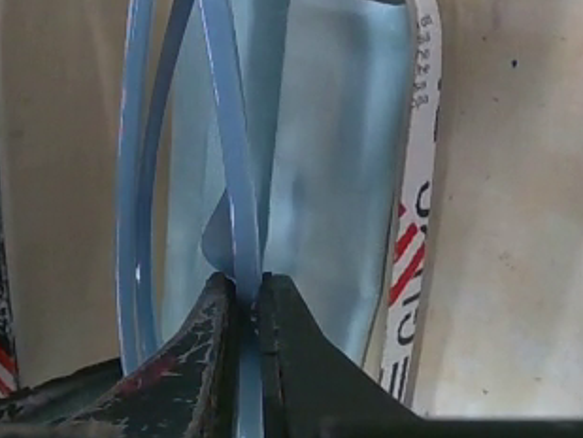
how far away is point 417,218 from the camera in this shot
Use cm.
15.2 centimeters

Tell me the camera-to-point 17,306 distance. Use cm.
14.8 centimeters

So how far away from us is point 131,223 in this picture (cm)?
14.3 centimeters

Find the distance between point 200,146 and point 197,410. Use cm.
8.1 centimeters

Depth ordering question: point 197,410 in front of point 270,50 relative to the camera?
yes

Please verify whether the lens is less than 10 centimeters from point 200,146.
no

